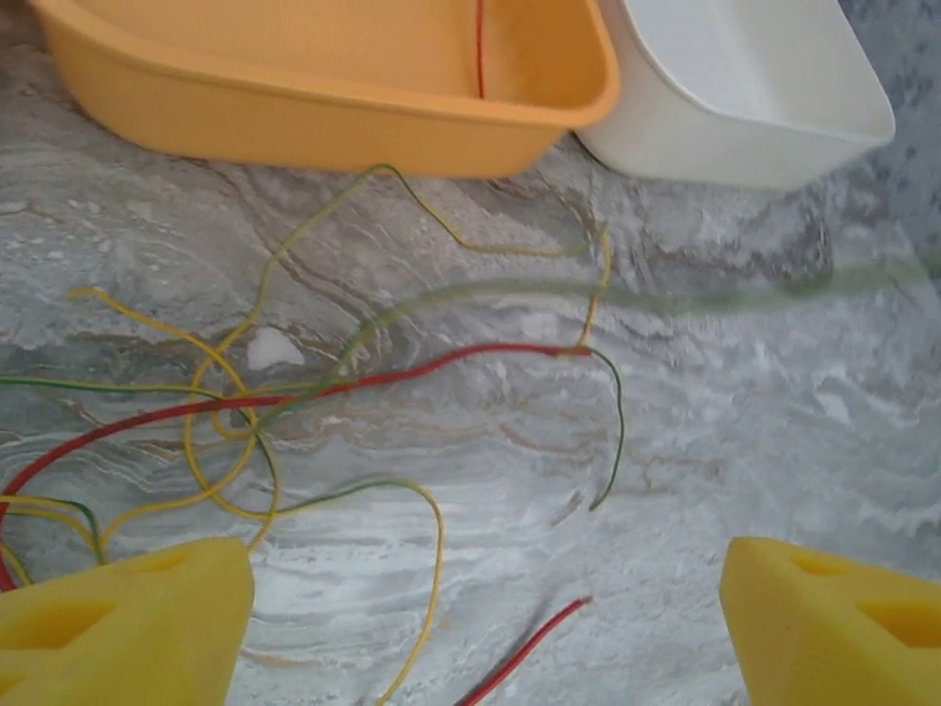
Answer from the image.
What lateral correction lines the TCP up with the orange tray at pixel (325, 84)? Roughly 5.5 cm to the left.
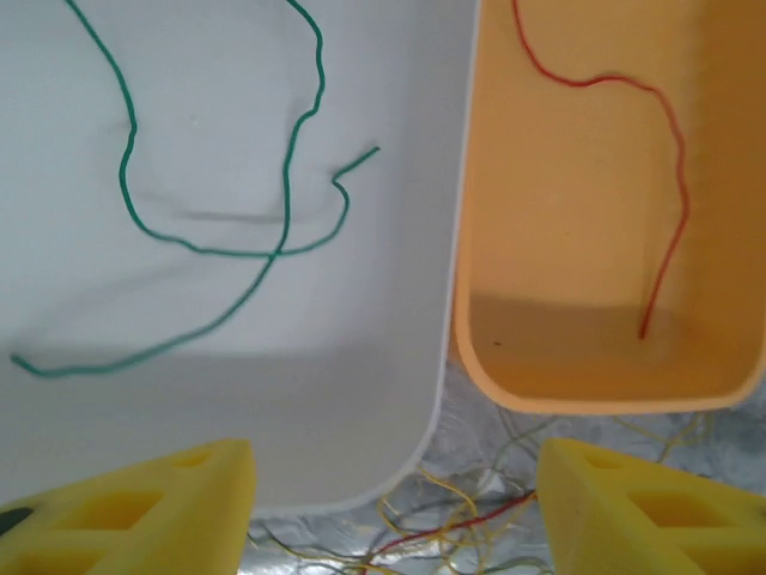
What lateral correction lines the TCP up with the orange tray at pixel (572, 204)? Roughly 12.9 cm to the right.
